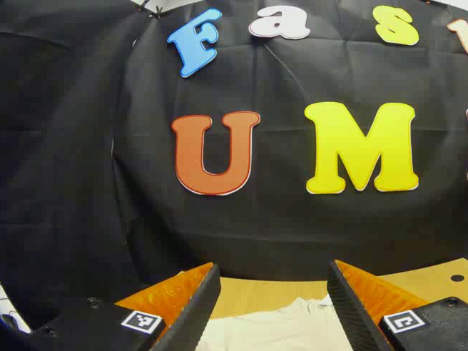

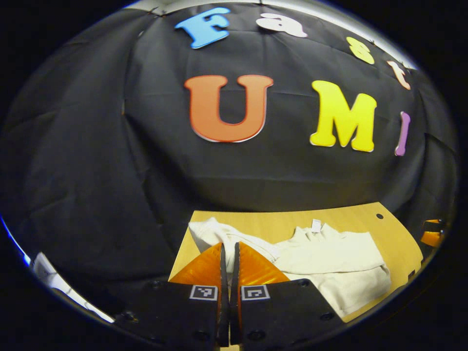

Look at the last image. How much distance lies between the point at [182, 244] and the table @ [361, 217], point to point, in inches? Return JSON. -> {"estimate_in": 33.2}
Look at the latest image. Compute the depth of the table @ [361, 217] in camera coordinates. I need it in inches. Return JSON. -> {"estimate_in": 23.0}
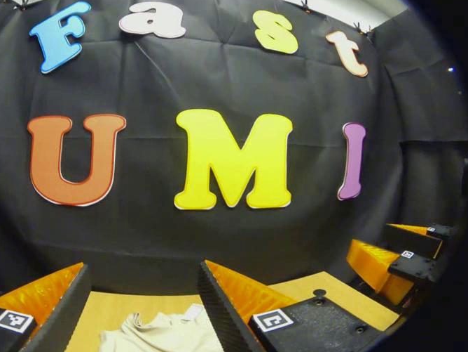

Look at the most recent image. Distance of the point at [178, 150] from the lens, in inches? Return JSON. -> {"estimate_in": 24.4}
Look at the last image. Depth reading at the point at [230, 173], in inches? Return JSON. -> {"estimate_in": 26.1}
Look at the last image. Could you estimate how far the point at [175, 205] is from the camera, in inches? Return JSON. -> {"estimate_in": 24.0}
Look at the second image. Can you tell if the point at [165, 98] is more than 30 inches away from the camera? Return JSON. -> {"estimate": false}
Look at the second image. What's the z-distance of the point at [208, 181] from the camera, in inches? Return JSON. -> {"estimate_in": 24.8}
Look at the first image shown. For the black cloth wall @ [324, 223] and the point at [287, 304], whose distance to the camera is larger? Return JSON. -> {"estimate": "black cloth wall @ [324, 223]"}
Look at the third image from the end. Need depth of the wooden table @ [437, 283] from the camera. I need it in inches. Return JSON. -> {"estimate_in": 16.4}
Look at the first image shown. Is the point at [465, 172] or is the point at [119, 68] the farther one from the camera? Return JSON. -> {"estimate": "point at [119, 68]"}
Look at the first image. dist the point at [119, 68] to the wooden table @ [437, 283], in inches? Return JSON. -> {"estimate_in": 58.9}
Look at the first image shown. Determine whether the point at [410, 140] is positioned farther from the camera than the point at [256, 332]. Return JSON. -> {"estimate": true}
